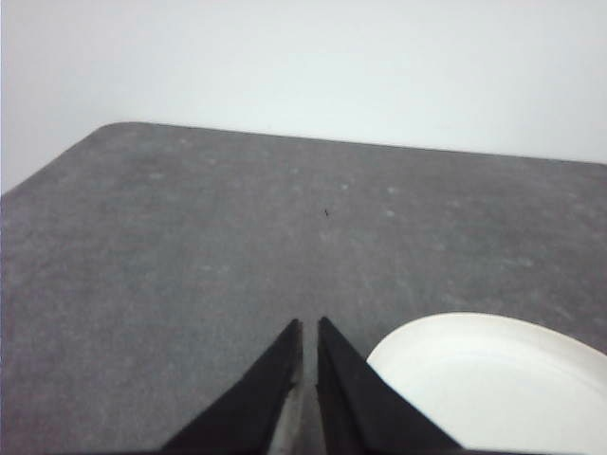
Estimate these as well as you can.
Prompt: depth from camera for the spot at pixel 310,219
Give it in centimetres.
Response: about 47.5 centimetres

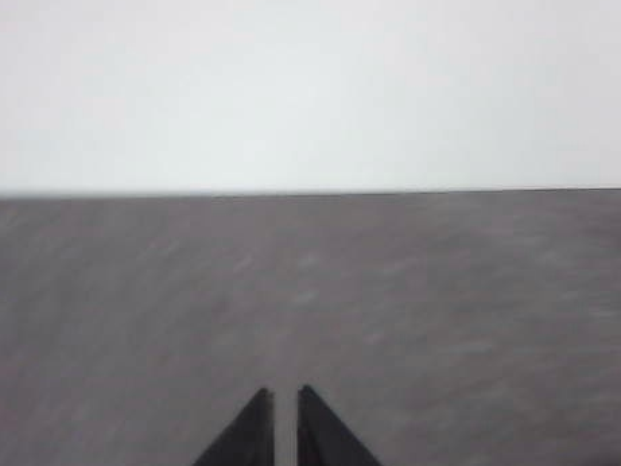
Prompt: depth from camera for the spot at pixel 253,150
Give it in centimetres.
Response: about 74.6 centimetres

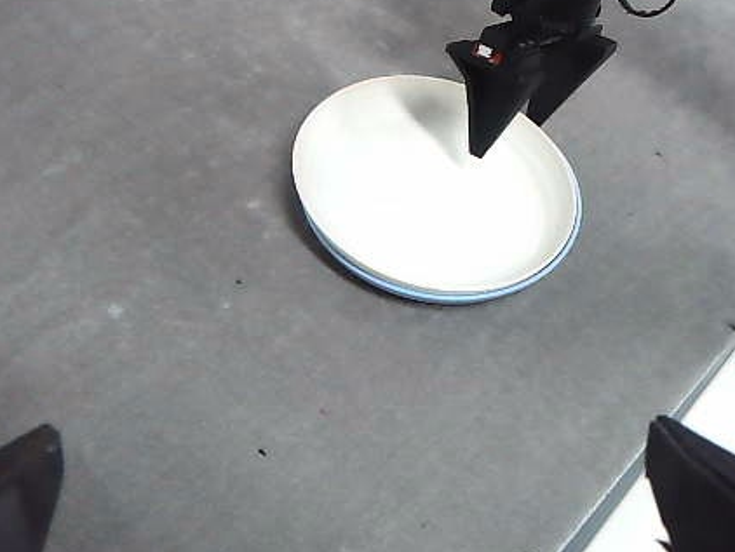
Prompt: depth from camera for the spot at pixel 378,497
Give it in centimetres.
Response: about 44.6 centimetres

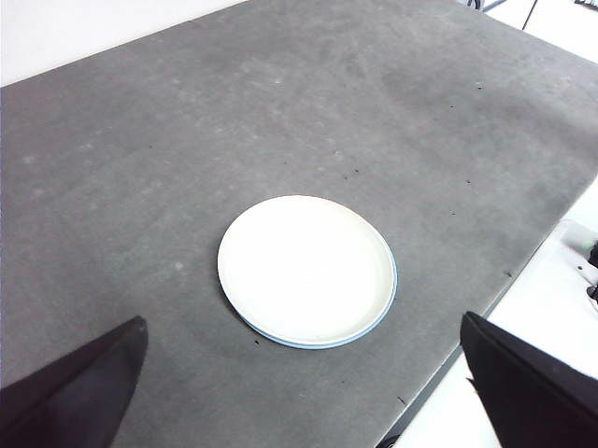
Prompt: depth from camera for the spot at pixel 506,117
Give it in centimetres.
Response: about 73.8 centimetres

